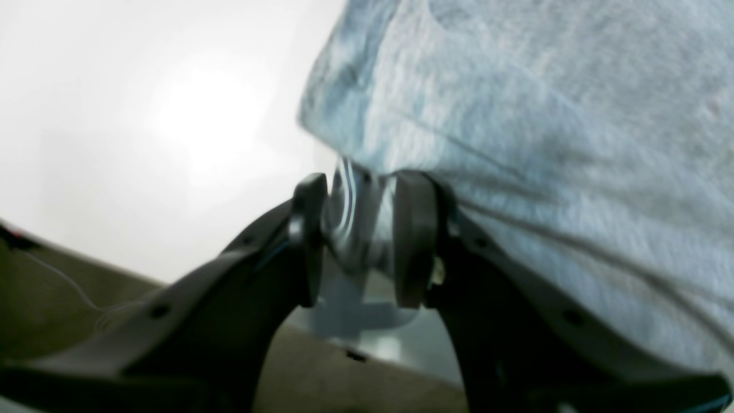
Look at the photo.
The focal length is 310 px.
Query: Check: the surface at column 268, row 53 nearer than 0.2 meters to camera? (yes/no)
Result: Yes
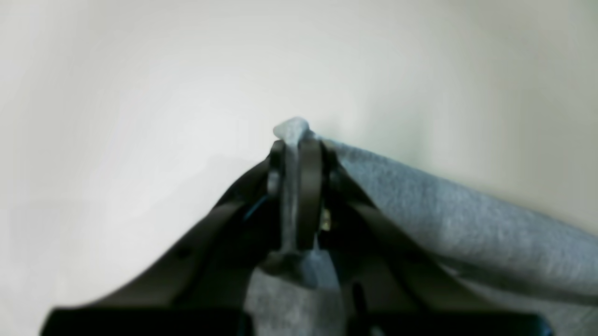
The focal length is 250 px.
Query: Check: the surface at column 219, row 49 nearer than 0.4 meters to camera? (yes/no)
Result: Yes
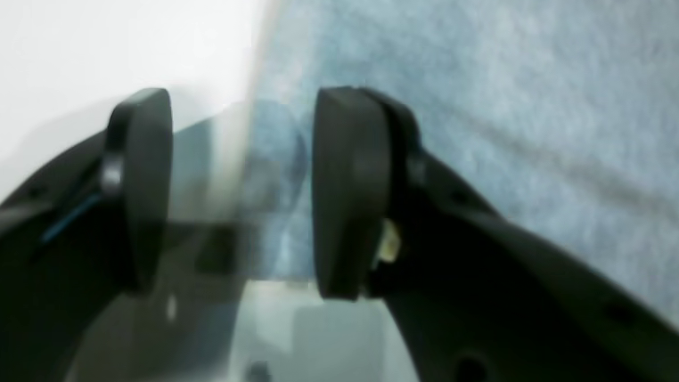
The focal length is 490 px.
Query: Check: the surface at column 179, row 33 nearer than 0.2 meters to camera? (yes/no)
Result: Yes
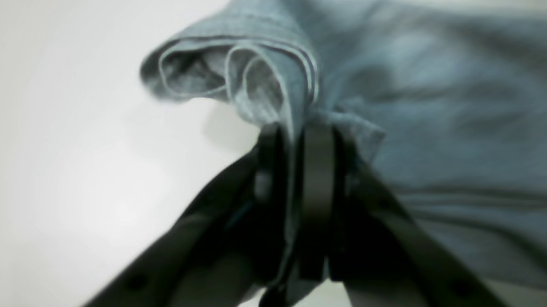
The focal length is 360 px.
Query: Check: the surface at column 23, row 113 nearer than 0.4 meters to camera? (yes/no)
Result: Yes
